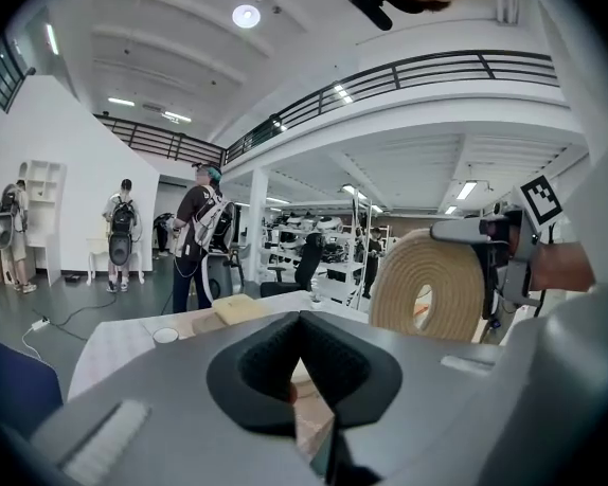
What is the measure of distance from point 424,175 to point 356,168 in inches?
61.89

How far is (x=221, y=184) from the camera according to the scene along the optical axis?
15.103 feet

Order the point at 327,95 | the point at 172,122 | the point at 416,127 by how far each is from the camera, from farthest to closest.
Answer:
the point at 172,122 > the point at 327,95 > the point at 416,127

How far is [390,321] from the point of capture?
0.215 metres

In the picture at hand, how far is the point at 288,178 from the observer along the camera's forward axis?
412.3 centimetres

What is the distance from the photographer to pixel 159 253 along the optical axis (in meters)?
4.098

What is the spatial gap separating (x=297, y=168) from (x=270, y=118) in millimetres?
1373

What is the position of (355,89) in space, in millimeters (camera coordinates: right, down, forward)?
(836, -2424, 1841)

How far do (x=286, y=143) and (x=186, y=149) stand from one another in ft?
11.155

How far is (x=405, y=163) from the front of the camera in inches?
101.54

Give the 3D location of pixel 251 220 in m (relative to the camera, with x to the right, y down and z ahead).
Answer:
(-1.045, -0.439, 3.065)

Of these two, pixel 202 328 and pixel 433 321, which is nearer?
pixel 433 321

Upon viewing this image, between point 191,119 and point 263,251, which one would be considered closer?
point 263,251

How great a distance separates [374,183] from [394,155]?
159.9cm

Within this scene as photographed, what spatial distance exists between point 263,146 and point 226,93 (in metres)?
4.016

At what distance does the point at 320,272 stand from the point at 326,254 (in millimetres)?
1088

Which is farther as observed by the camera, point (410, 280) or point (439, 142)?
point (439, 142)

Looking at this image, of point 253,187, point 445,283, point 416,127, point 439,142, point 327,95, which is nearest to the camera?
point 445,283

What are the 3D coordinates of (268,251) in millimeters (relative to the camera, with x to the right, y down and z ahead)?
(-642, 157, 2850)

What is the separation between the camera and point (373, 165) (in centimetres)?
292.4

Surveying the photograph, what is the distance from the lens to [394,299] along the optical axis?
0.693 ft

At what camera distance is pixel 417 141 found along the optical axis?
5.993 ft

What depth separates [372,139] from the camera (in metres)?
1.644
